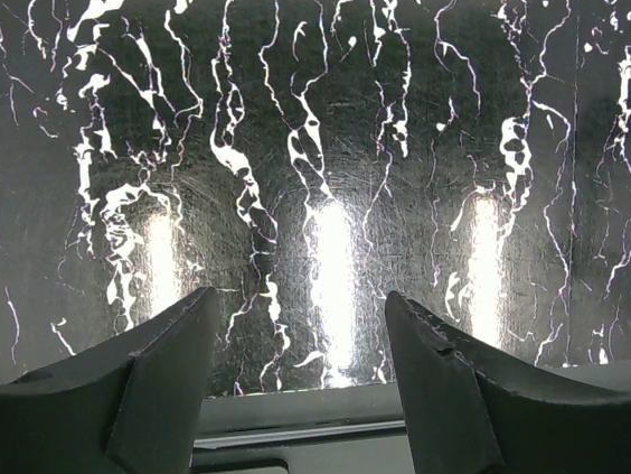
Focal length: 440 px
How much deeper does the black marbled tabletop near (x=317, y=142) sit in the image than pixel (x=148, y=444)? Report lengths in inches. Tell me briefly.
9.2 inches farther.

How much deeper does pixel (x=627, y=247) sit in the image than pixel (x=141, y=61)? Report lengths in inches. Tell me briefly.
2.6 inches farther.

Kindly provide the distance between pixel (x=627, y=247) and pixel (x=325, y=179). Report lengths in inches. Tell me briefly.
10.2 inches or so.

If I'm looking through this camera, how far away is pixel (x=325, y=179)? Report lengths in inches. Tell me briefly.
Roughly 12.6 inches.

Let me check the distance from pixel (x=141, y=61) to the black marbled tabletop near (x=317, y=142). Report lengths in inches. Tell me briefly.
I'd say 5.2 inches.

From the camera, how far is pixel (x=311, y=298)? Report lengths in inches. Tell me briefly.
About 12.8 inches.

